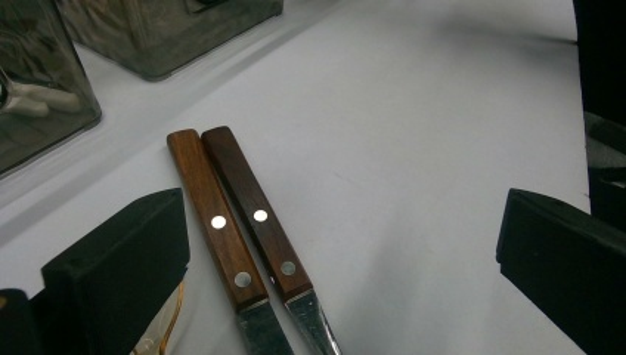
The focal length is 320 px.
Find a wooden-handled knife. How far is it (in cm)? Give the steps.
Location: (288, 274)
Edges: (259, 249), (285, 235)
Apparent span = √((285 − 259)² + (249 − 235)²) = 30 px
True span ≈ 1.2 cm
Distance = focal length × true span / apparent span = 320 × 1.2 / 30 = 12.8 cm
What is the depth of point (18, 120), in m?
0.14
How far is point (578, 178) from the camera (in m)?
0.20
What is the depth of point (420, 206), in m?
0.17
